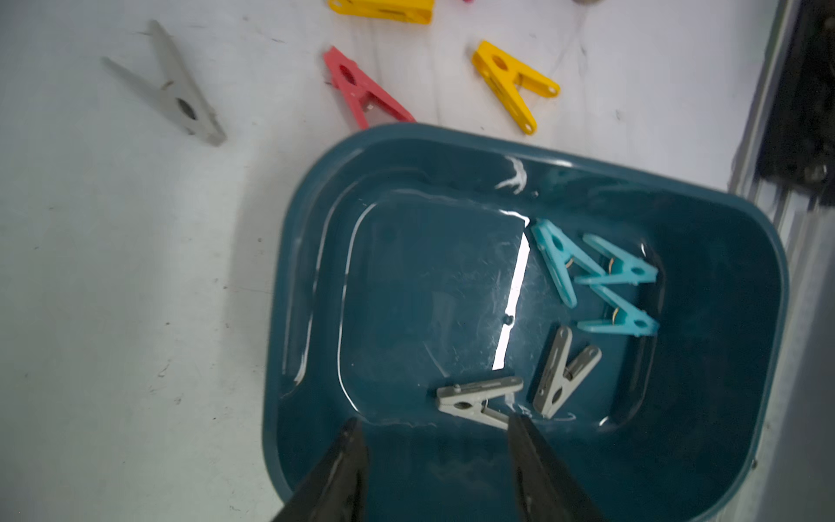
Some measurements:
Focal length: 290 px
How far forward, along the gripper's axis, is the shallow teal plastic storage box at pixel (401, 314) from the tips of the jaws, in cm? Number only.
8.1
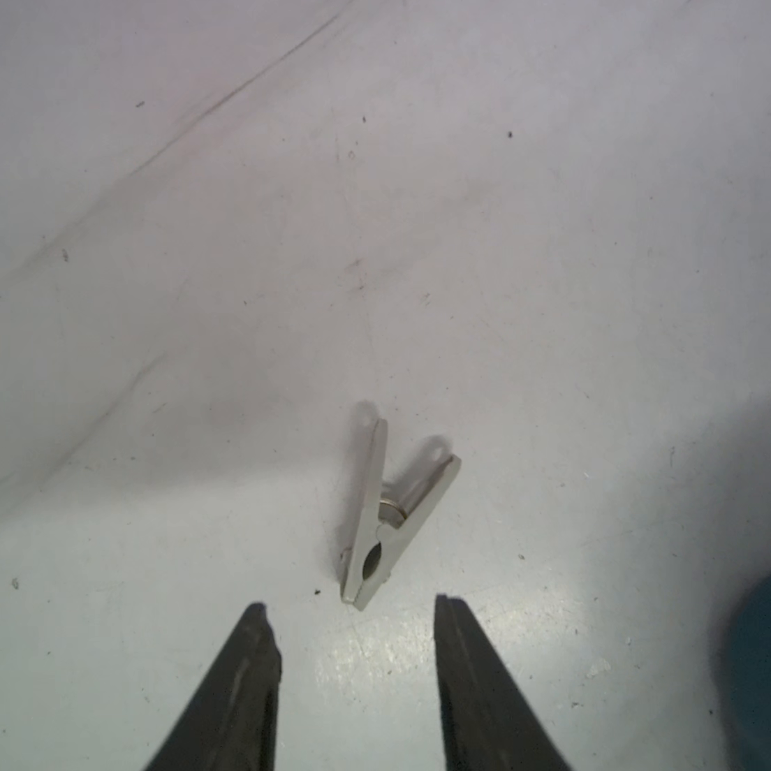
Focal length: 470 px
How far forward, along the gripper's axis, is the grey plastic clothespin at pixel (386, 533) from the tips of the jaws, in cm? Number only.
5.1
